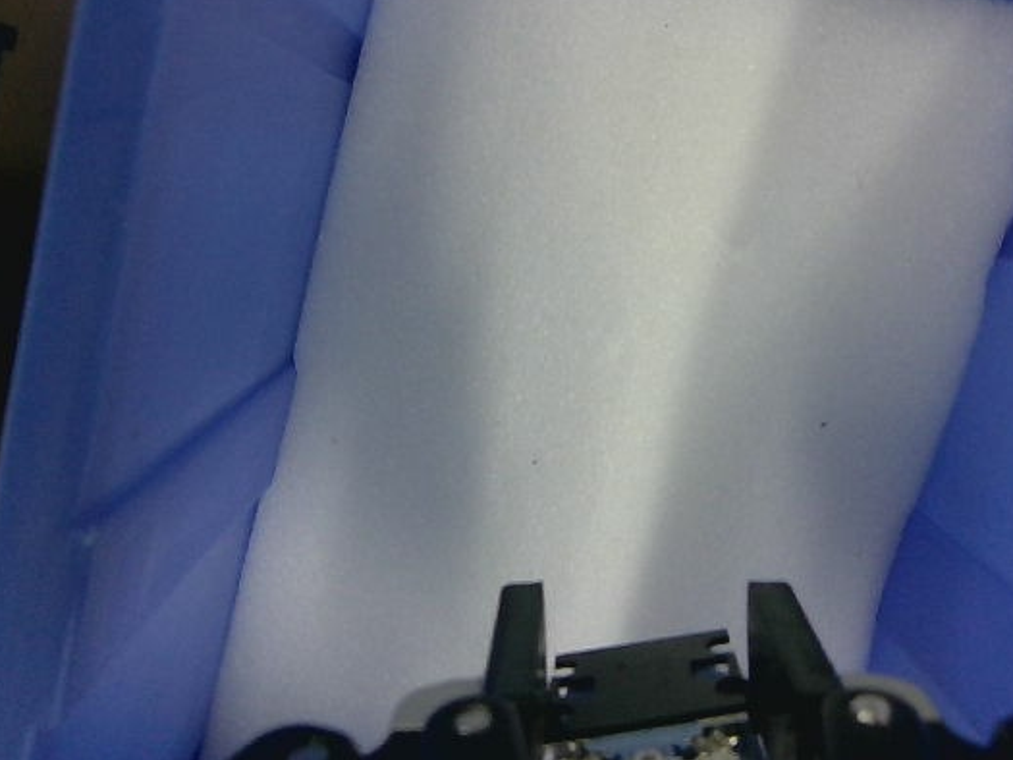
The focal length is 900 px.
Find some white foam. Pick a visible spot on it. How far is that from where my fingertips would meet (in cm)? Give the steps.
Where the fingertips would meet: at (645, 637), depth ≈ 16.0 cm
White foam: at (680, 172), depth ≈ 22.9 cm
Forward = object depth - fingertip depth = 22.9 - 16.0 = 6.9 cm
Right of the fingertips ≈ 1.4 cm
Down from the fingertips ≈ -9.4 cm
Total distance = √(forward² + right² + down²) = √(6.9² + 1.4² + (-9.4)²) = 11.7 cm
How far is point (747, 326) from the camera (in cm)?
23.7
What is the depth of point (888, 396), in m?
0.242
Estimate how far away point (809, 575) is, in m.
0.248
